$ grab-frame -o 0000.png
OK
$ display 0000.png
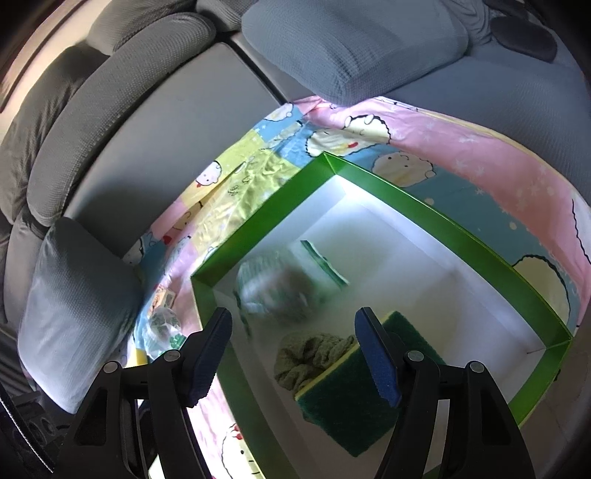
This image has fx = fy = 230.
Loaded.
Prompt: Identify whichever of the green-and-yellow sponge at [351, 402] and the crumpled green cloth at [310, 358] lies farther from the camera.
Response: crumpled green cloth

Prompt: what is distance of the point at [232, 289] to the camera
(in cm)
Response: 26

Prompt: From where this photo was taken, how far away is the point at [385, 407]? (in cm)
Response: 11

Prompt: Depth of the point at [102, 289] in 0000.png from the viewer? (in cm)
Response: 37

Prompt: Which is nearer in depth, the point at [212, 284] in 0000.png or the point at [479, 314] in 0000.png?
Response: point at [479, 314] in 0000.png

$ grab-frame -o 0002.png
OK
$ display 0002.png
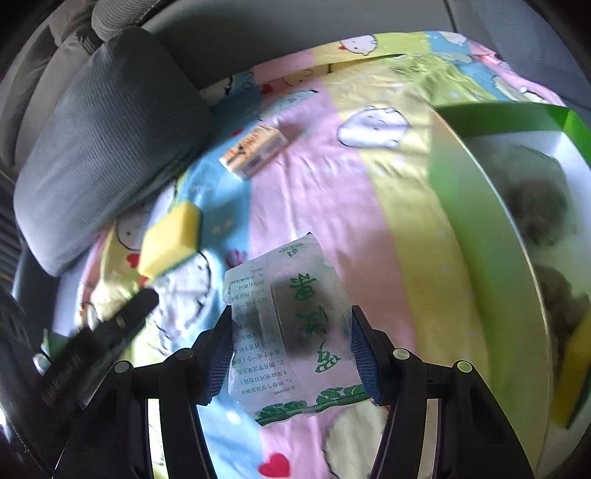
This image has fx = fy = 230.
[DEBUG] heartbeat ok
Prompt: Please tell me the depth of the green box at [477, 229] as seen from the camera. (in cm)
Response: 10

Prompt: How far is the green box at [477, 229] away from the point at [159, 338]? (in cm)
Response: 30

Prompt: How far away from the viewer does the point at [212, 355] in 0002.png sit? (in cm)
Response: 7

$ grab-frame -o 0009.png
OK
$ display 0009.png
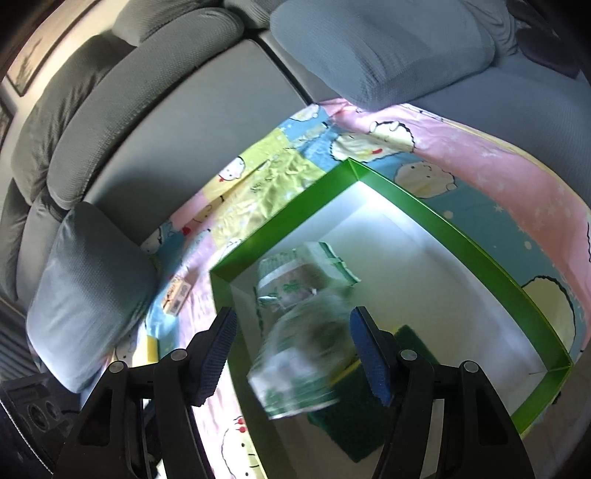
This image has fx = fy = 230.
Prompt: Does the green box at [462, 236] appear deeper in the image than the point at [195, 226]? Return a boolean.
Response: False

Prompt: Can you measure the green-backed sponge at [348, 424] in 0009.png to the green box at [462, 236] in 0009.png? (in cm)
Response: 14

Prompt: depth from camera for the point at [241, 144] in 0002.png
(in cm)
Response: 26

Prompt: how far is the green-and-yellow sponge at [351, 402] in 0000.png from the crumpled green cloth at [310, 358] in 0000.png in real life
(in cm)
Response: 6

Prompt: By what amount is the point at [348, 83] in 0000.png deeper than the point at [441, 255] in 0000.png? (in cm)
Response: 16

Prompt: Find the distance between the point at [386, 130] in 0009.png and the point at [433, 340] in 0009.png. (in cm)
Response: 38

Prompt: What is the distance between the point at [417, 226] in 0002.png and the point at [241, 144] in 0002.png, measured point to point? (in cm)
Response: 22

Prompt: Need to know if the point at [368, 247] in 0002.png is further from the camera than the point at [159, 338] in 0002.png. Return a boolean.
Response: False

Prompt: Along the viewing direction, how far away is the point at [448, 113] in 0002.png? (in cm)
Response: 10

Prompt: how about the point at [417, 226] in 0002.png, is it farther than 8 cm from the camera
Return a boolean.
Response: True

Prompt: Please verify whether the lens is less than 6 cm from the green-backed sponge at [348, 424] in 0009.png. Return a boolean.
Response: False

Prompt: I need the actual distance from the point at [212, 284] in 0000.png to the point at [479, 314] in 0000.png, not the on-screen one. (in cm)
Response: 27

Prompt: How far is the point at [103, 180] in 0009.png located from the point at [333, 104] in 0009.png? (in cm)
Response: 66

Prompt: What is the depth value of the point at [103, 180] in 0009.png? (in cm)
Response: 45

